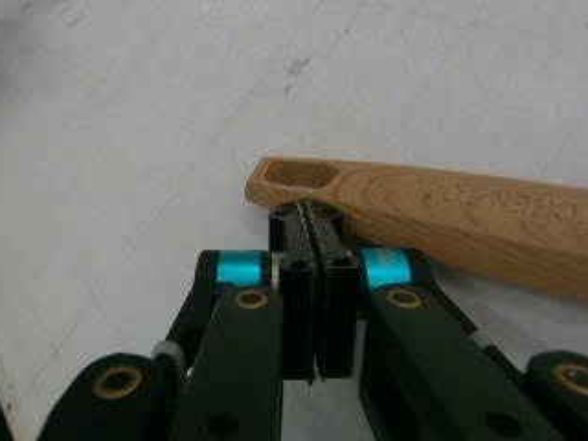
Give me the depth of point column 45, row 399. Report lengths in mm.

131

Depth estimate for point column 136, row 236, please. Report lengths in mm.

144

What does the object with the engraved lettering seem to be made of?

Wood.

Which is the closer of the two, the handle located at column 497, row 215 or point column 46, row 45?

handle located at column 497, row 215

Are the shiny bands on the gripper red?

No, they're turquoise blue.

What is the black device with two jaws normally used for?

It is used to grasp and hold objects.

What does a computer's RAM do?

It temporarily holds the data and programs the computer is currently using.

